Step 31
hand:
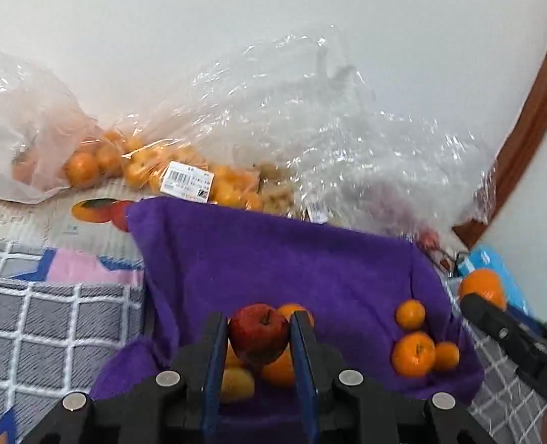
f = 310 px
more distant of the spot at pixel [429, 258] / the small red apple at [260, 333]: the spot at pixel [429, 258]
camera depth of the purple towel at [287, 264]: 31.8cm
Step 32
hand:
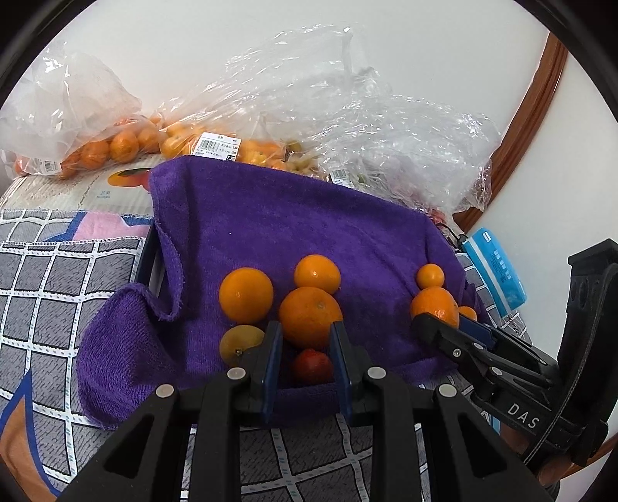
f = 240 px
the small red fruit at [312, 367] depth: 12.2cm
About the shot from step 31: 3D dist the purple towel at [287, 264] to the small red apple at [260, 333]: 21.3cm
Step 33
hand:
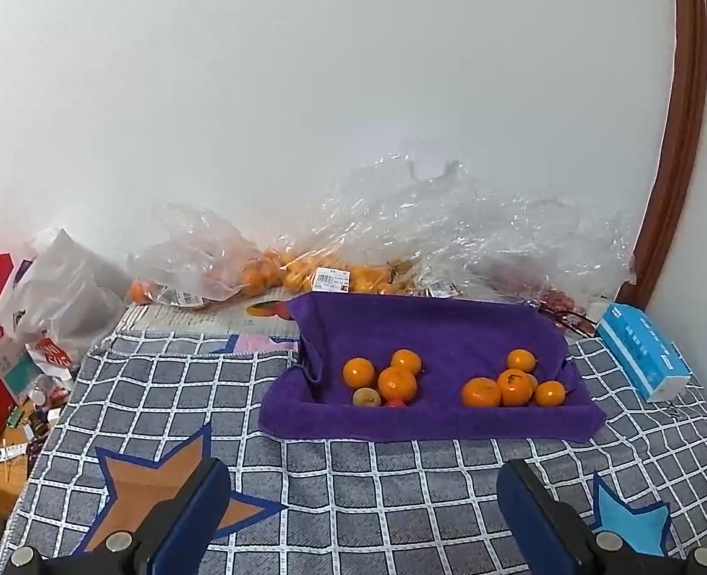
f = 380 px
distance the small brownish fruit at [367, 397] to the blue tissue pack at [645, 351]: 39.5cm
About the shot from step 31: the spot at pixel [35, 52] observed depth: 25.9cm
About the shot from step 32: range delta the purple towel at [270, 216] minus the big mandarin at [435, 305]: 8.3cm
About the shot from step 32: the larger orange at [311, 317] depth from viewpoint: 13.4cm
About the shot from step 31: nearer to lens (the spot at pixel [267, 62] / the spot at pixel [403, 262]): the spot at pixel [267, 62]
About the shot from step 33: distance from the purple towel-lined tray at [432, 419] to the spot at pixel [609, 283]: 49.2cm
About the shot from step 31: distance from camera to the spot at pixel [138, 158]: 32.6cm
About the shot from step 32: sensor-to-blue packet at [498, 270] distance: 30.1cm
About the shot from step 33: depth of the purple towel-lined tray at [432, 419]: 33.5cm
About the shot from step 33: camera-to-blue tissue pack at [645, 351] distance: 40.8cm
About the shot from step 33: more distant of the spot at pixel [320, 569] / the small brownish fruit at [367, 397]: the small brownish fruit at [367, 397]
